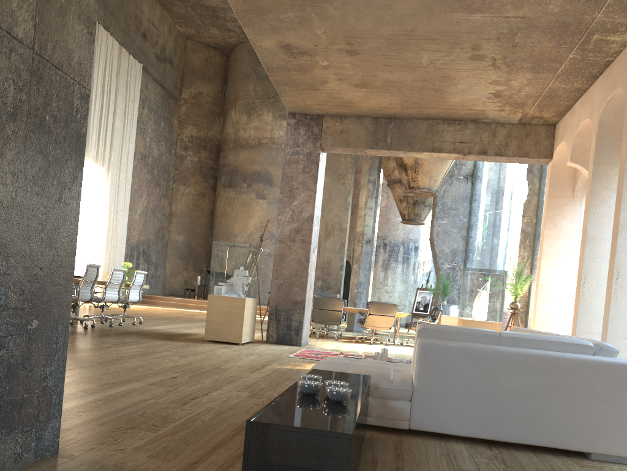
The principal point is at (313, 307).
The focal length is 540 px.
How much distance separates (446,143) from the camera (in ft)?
28.2

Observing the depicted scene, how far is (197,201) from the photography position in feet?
79.4

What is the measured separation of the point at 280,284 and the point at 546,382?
6110mm

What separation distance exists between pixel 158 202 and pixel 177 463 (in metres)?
21.3

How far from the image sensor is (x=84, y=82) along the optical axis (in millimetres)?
2368

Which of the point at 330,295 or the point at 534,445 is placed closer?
the point at 534,445

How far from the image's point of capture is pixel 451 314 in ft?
83.9

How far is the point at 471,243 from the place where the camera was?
24.7 m

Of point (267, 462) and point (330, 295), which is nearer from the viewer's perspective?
point (267, 462)

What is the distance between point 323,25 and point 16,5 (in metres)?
4.72

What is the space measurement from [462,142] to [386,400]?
6348 millimetres

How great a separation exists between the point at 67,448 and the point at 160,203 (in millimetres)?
21291

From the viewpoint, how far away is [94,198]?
17407mm

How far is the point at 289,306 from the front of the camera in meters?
8.98

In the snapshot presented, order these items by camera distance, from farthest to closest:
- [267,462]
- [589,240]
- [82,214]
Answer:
[82,214], [589,240], [267,462]

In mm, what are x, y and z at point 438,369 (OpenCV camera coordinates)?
(784, 384, 3385)

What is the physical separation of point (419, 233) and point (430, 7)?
17032mm

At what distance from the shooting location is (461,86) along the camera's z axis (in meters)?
7.24

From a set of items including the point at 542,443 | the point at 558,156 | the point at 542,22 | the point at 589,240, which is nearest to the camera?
the point at 542,443

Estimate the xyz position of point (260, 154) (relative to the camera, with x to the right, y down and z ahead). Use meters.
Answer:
(-2.24, -6.52, 22.79)

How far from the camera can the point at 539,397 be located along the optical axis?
130 inches

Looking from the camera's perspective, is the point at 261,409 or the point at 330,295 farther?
the point at 330,295

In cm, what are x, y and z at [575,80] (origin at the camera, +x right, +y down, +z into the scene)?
(329, -286, 676)
